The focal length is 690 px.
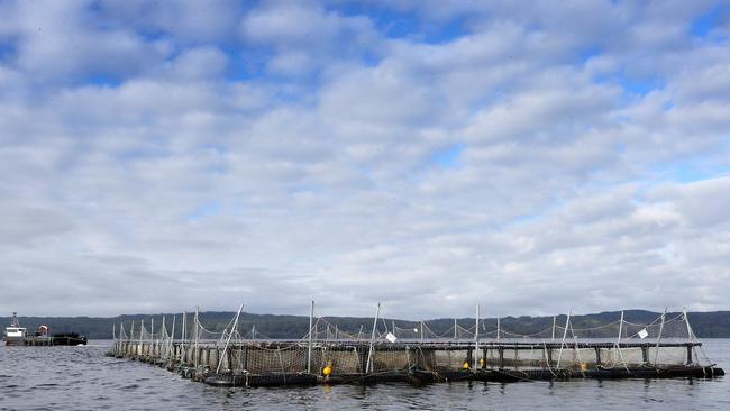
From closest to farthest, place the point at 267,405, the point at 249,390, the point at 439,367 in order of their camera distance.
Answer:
1. the point at 267,405
2. the point at 249,390
3. the point at 439,367

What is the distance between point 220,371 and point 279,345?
6.67 m

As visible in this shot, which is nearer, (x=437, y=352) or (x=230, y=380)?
(x=230, y=380)

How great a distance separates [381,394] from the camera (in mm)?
63094

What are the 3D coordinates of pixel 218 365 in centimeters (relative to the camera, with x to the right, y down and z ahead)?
(-1487, 1624, 6956)

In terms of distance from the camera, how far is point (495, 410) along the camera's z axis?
180 feet

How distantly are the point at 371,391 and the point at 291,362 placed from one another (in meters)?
9.60

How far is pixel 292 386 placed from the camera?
6700 centimetres

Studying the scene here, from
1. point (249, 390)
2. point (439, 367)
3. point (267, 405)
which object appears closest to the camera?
point (267, 405)

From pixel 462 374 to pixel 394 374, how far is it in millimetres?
8043

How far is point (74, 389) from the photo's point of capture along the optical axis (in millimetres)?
73188

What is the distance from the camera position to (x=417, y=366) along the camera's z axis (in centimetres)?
7525

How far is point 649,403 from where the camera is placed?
60.2 m

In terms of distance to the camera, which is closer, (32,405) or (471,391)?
(32,405)

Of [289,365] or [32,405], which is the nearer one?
[32,405]

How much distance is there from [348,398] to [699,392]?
3760 centimetres

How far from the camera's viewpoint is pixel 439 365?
7962 cm

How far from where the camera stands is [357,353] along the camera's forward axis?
72.8 meters

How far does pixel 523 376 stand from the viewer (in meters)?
79.9

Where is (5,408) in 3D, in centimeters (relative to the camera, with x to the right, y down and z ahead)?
(-2894, 1630, 5512)

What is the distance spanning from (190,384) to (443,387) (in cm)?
2691

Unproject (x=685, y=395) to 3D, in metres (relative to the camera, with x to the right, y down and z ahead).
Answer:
(31.51, 18.71, 67.38)

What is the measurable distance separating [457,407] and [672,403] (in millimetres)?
20294
